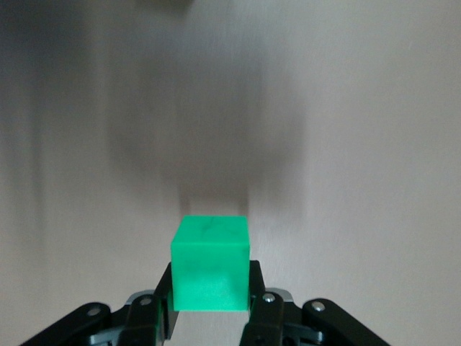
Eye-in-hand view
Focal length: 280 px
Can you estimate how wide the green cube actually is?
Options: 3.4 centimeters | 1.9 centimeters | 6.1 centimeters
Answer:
3.4 centimeters
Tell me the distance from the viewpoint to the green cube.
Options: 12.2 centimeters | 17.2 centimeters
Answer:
12.2 centimeters
